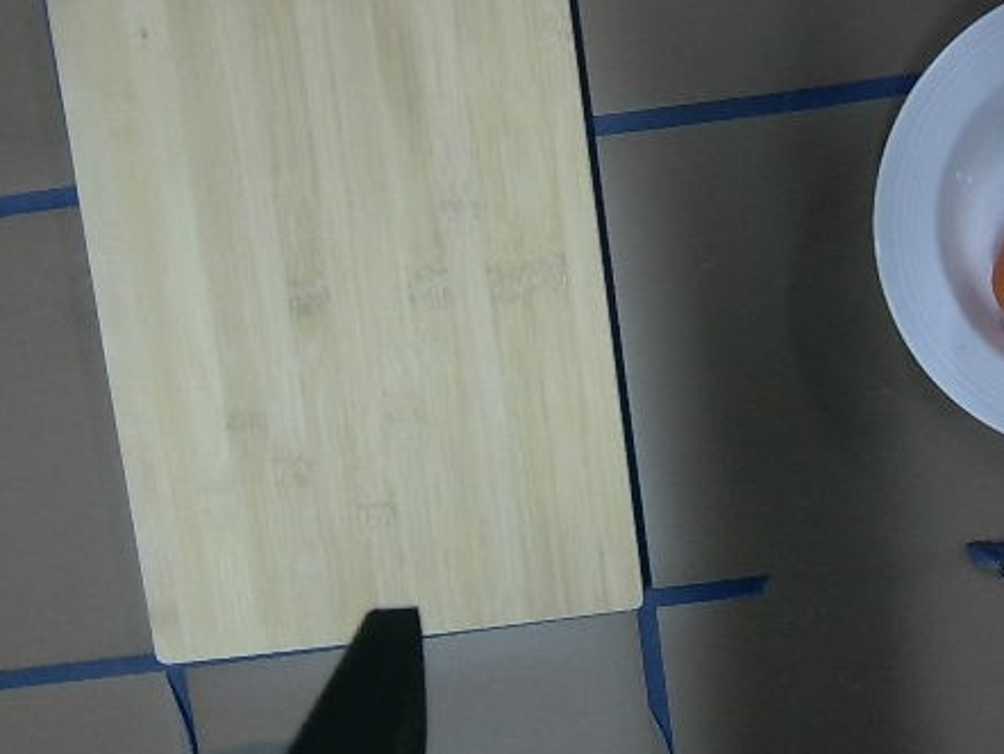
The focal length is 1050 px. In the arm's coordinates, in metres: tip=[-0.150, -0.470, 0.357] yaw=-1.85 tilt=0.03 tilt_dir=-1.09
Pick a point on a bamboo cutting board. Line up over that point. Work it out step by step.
Bamboo cutting board: pixel (332, 151)
Spot straight below the gripper: (662, 311)
Gap right in the image ≈ -0.157 m
Gap up in the image ≈ 0.081 m
Image right, in the arm's axes = (cos(yaw), sin(yaw)) = (cos(-1.85), sin(-1.85)) = (-0.276, -0.961)
Image up, in the arm's axes = (-sin(yaw), cos(yaw)) = (0.961, -0.276)
Move = gap right * image right + gap up * image up = -0.157 * (-0.276, -0.961) + 0.081 * (0.961, -0.276) = (0.121, 0.129) m
Target = tip + move = (-0.150, -0.470) + (0.121, 0.129) = (-0.029, -0.341) m
Length of the move = sqrt(0.121^2 + 0.129^2) = 0.177 m
Lined up to begin with (within 0.02 m)? 0.177 >= 0.02, so no
